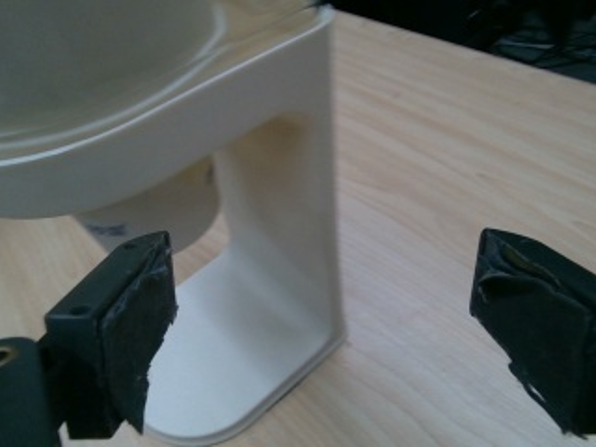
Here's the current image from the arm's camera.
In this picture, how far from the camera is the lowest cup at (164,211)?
Roughly 14 centimeters
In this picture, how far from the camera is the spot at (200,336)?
Roughly 25 centimeters
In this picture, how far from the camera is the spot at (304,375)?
Roughly 23 centimeters
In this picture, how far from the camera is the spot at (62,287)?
Roughly 30 centimeters
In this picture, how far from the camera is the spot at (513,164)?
Roughly 34 centimeters
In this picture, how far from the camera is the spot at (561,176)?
Roughly 32 centimeters
